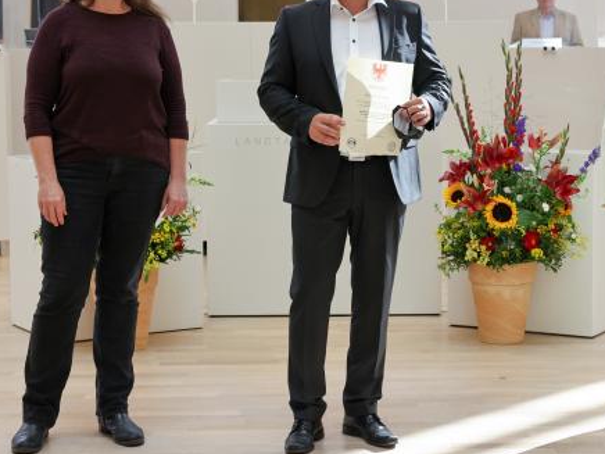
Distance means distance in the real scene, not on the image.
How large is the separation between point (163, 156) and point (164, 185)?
3.6 inches

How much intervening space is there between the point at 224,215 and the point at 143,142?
6.52 ft

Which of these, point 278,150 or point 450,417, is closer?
point 450,417

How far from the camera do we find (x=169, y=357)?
15.4 feet

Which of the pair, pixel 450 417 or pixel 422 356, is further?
pixel 422 356

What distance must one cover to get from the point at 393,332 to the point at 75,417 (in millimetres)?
1661

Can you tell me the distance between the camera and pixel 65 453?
11.4 feet

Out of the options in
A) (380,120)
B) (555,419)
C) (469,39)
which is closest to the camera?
(380,120)

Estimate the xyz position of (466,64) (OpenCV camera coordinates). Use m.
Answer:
(1.04, -1.02, 7.38)

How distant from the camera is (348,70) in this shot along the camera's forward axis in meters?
3.10

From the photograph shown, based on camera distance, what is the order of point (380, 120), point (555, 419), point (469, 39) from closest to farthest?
1. point (380, 120)
2. point (555, 419)
3. point (469, 39)

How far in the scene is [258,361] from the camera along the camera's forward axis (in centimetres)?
459

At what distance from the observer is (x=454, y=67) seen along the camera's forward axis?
24.2 ft

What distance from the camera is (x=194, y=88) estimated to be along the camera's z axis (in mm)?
7578

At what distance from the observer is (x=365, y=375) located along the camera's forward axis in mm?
3470

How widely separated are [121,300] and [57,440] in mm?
472

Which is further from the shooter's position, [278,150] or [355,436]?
[278,150]

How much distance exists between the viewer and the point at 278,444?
352 centimetres

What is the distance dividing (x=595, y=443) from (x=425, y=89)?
3.84 feet

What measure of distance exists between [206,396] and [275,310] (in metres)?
1.31

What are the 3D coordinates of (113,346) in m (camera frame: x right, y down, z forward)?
(-0.57, 0.36, 3.57)

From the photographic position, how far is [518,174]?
15.7ft

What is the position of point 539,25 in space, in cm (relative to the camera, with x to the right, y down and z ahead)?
(164, -140, 807)
